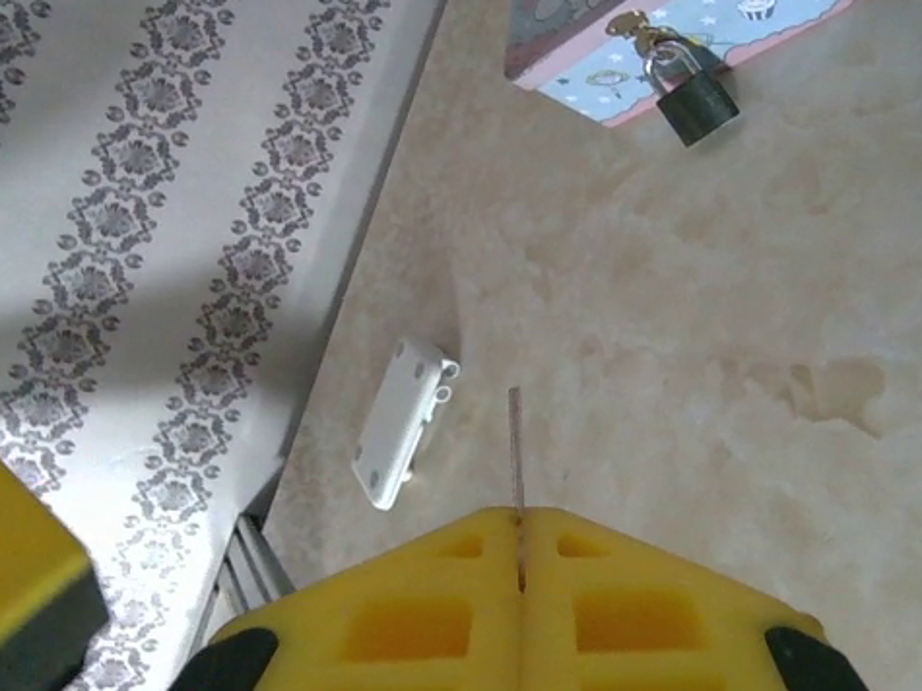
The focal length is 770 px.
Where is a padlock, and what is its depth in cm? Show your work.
Location: (680, 68)
Endpoints: (639, 12), (718, 127)
Apparent size = √((718 - 639)² + (127 - 12)²) = 140 px
Actual size ≈ 6.7 cm
Depth = focal length · actual size / apparent size = 770 · 6.7 / 140 = 36.9 cm
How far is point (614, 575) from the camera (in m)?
0.073
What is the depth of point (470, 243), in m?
0.551
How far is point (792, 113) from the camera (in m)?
0.344
